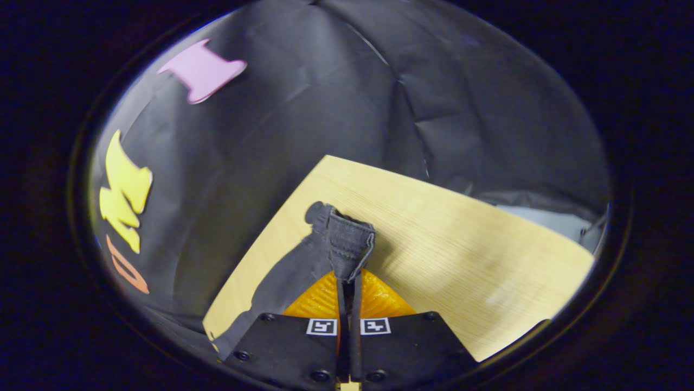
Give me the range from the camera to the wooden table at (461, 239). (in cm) 14.8 cm
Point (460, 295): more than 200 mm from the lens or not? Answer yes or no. No
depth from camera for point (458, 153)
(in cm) 65.2 cm
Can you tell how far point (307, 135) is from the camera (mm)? 404 mm
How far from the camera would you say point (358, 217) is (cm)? 25.9 cm
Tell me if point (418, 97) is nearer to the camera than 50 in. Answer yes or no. Yes
